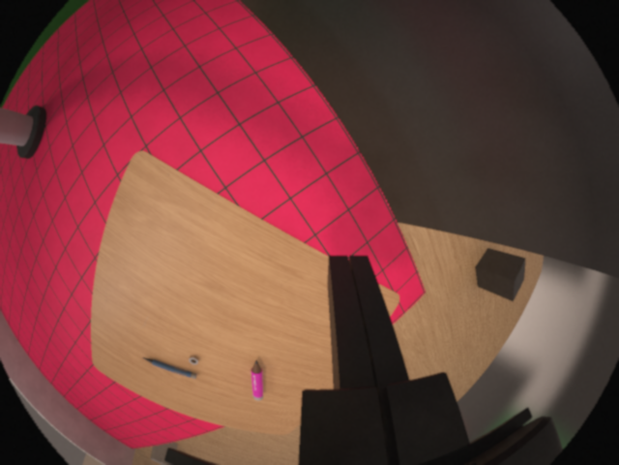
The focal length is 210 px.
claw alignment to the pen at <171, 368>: Left by 22 centimetres, down by 19 centimetres
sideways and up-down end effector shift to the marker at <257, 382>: Left by 10 centimetres, down by 22 centimetres
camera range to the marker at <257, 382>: 23 centimetres
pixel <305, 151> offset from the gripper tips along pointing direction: 14 centimetres
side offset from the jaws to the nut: Left by 18 centimetres
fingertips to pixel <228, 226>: 14 centimetres
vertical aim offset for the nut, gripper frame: Down by 17 centimetres
